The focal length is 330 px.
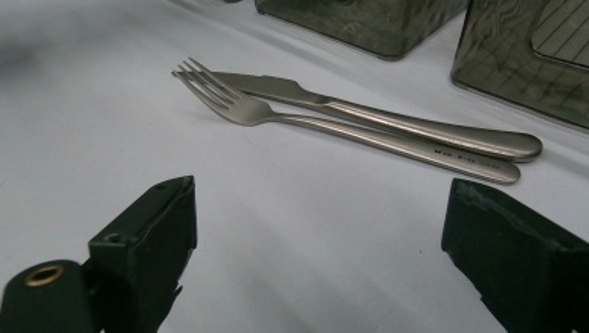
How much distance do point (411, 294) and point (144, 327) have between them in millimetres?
94

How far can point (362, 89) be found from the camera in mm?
208

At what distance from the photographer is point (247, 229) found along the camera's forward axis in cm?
15.0

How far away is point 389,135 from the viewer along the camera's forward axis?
0.175m

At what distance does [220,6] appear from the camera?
31.8 cm

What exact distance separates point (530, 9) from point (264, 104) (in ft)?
0.458

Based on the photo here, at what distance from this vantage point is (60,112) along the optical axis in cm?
23.1

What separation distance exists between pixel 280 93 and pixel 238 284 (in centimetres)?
12.1

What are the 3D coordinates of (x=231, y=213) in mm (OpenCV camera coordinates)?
(-30, 22, 157)

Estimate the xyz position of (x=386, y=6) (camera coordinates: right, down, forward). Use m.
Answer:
(0.056, -0.096, 0.201)

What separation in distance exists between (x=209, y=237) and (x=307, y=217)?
0.148ft

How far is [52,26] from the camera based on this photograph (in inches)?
13.21

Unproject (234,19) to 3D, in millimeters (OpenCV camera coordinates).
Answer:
(-54, -132, 296)

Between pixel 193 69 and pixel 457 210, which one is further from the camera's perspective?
pixel 193 69

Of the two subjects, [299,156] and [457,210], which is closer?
[457,210]

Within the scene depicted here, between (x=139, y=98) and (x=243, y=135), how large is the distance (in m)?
0.093

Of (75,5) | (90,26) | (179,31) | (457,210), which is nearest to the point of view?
(457,210)

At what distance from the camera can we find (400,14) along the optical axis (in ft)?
0.664

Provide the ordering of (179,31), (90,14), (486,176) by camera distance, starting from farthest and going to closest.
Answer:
(90,14) > (179,31) > (486,176)

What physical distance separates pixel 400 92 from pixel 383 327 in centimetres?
13.7

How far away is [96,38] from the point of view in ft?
0.997

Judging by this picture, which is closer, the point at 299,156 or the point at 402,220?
the point at 402,220

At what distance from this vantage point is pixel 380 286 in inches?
4.98
